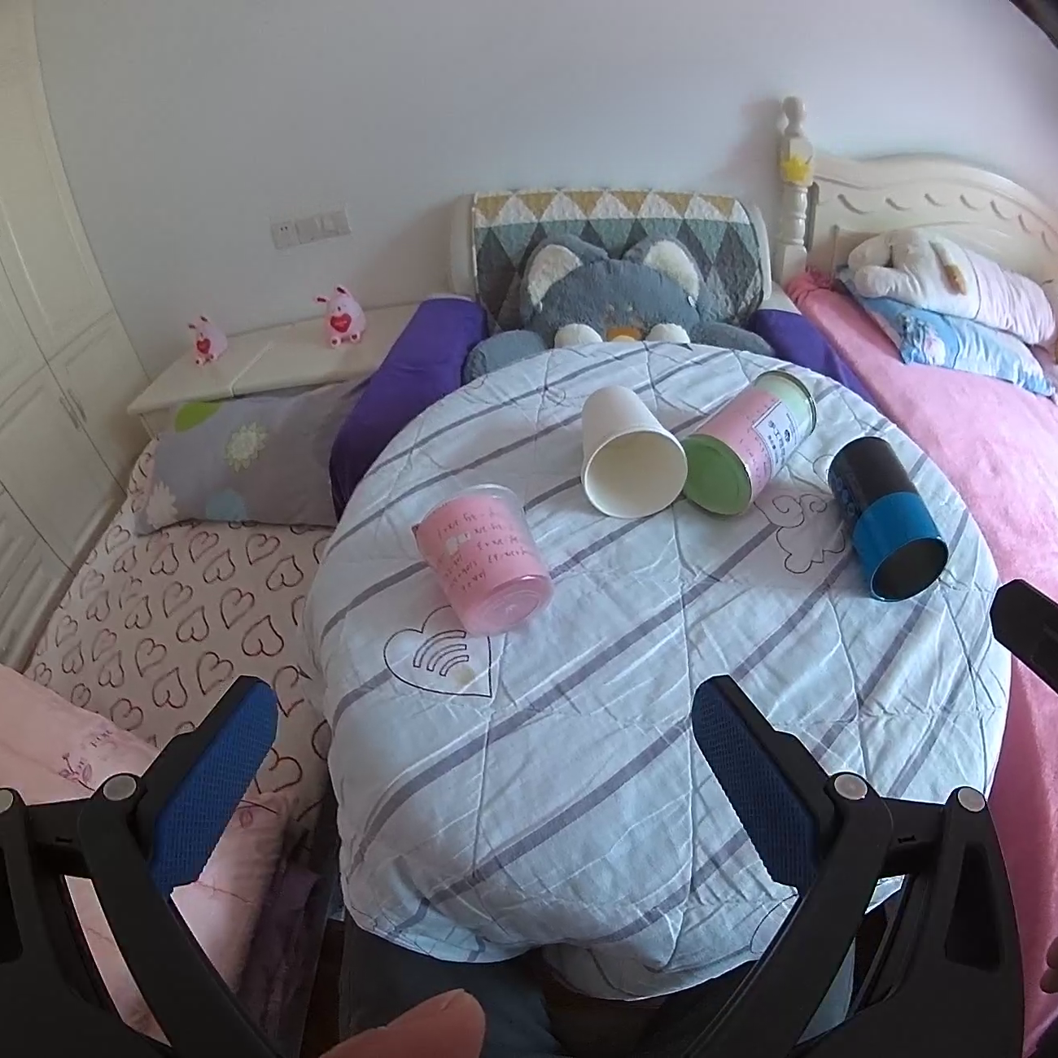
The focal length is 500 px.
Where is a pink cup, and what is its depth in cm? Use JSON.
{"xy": [486, 565], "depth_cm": 26.7}
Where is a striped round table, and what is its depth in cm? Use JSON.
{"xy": [573, 732], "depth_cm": 24.7}
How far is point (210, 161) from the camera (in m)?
1.024
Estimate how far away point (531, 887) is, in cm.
19.9
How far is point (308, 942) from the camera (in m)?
0.486
